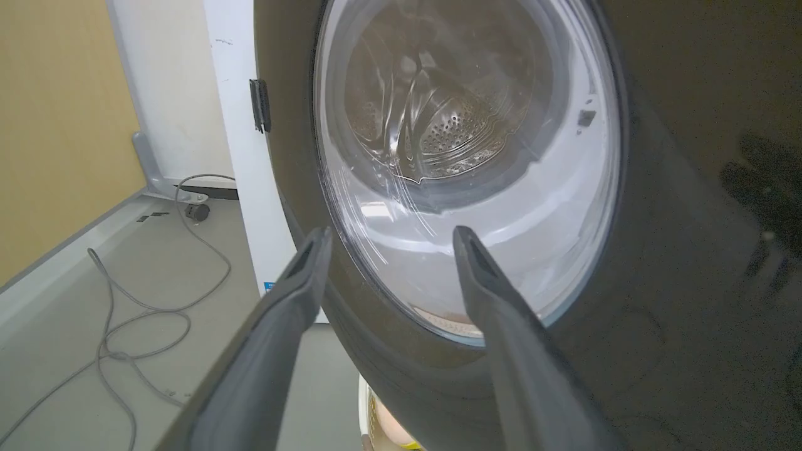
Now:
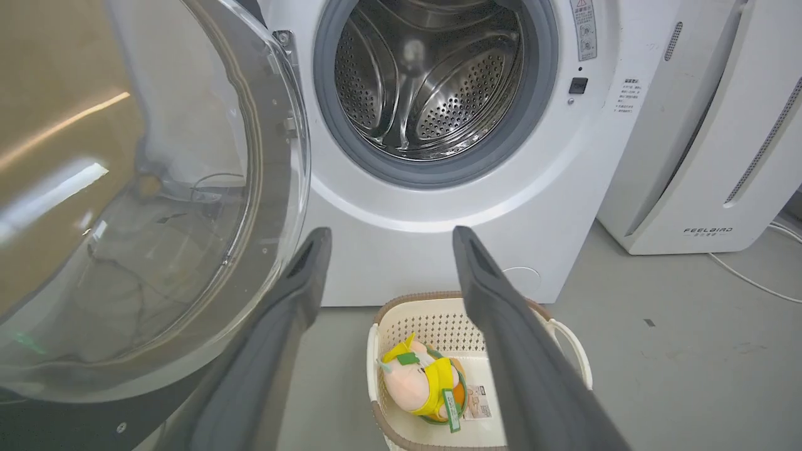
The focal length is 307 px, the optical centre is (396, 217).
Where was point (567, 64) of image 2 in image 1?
[577, 95]
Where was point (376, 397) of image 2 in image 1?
[367, 432]
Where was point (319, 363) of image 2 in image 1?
[304, 384]
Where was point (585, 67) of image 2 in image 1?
[594, 101]
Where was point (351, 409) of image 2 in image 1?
[336, 436]
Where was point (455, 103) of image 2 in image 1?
[458, 121]
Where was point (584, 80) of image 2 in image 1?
[592, 113]
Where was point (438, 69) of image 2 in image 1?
[445, 87]
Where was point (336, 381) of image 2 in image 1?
[321, 404]
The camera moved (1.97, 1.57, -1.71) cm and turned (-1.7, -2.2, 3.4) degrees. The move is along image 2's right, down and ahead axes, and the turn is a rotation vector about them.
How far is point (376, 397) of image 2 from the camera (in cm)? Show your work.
Same point in image 1: (367, 432)
Lens distortion: small
Without the rotation = (367, 432) rotated by (1.7, 2.2, -3.4) degrees = (392, 419)
Parallax in y = 419 - 397 = 22 px
Pixels from centre = 419 - 217 = 202 px
Depth = (focal length × move down - pixels from centre × move ahead) / parallax = (307 × 1.57 - 202 × (-1.71)) / 22 = (481.99 - (-345.42)) / 22 = 827.41 / 22 = 37.6 cm
